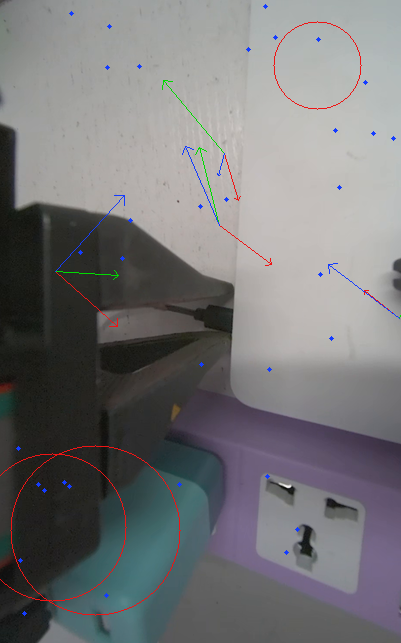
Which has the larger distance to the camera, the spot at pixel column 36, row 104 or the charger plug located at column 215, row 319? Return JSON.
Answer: {"value": "spot at pixel column 36, row 104"}
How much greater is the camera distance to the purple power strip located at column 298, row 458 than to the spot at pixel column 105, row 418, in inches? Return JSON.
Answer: {"value_in": 1.4}
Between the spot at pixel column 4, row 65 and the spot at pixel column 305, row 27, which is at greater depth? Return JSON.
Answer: {"value": "spot at pixel column 4, row 65"}
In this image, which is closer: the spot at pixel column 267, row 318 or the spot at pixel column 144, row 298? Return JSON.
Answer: {"value": "spot at pixel column 144, row 298"}
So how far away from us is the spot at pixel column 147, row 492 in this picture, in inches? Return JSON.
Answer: {"value_in": 3.8}
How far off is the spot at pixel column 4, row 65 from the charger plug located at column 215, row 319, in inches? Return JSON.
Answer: {"value_in": 7.4}
